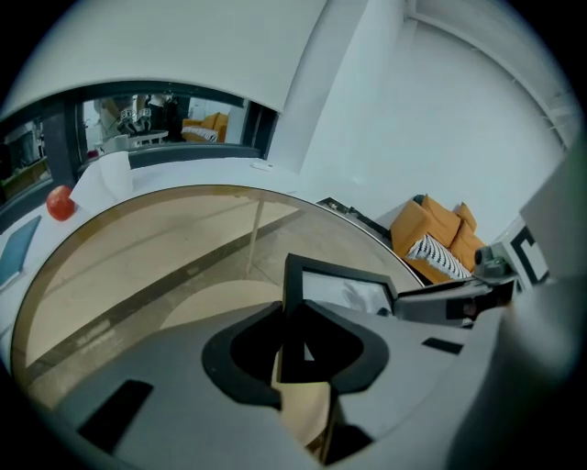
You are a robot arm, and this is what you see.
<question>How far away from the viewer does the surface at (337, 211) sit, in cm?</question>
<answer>160</answer>
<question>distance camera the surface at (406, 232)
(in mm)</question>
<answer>939</answer>
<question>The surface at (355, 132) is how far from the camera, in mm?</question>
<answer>980</answer>
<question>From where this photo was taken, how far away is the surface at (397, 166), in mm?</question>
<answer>1162</answer>
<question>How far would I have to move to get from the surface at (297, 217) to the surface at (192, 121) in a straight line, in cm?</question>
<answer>377</answer>
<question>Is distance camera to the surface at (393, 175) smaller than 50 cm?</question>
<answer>No</answer>
